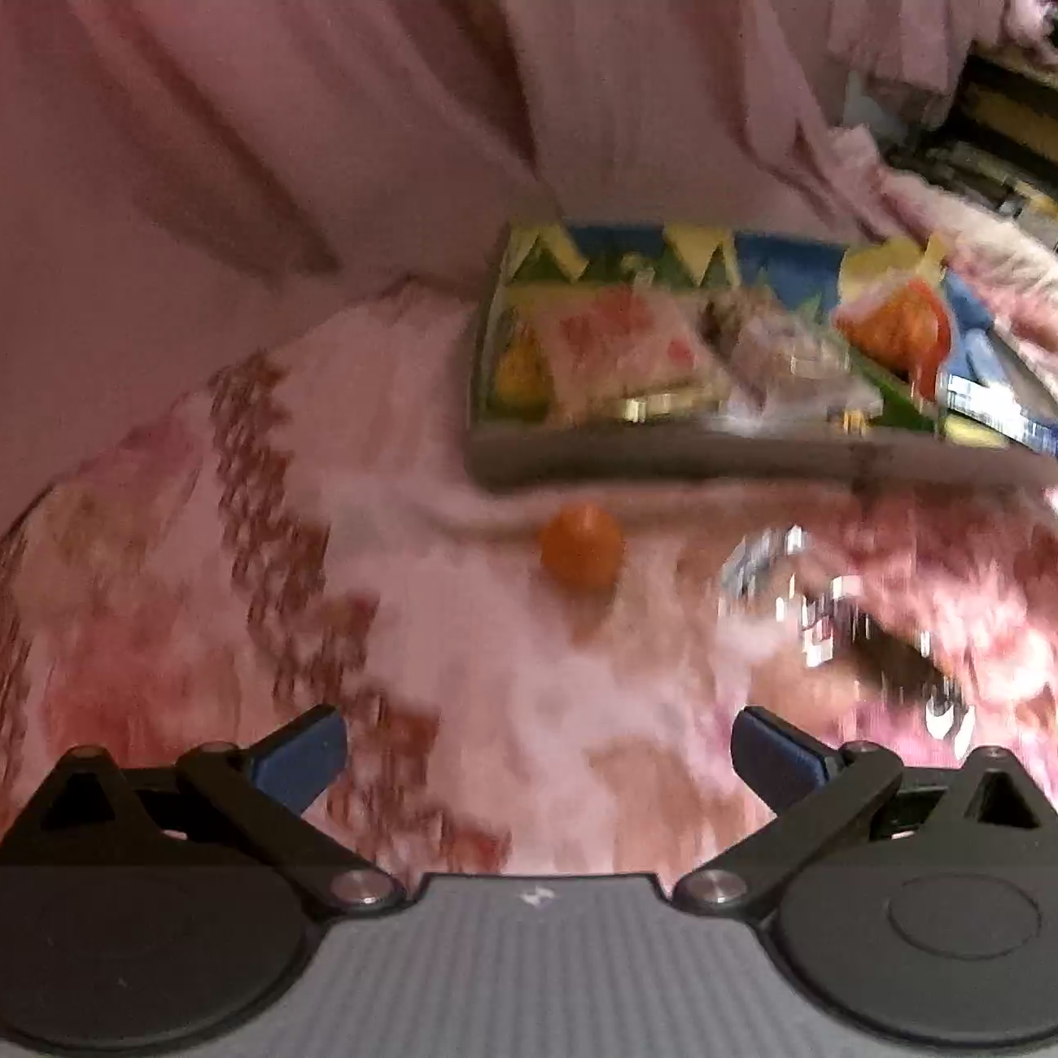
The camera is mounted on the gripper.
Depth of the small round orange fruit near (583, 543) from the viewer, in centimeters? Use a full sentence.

Along the camera's viewing axis, the small round orange fruit near (583, 543) is 22.5 cm out.

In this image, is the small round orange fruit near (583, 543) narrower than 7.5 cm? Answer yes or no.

yes

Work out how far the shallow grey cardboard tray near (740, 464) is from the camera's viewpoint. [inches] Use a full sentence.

The shallow grey cardboard tray near (740, 464) lies at roughly 10.0 in from the camera.

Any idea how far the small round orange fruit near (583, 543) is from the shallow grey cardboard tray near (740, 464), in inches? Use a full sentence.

Measured in 3D, the distance from the small round orange fruit near (583, 543) to the shallow grey cardboard tray near (740, 464) is 3.4 in.

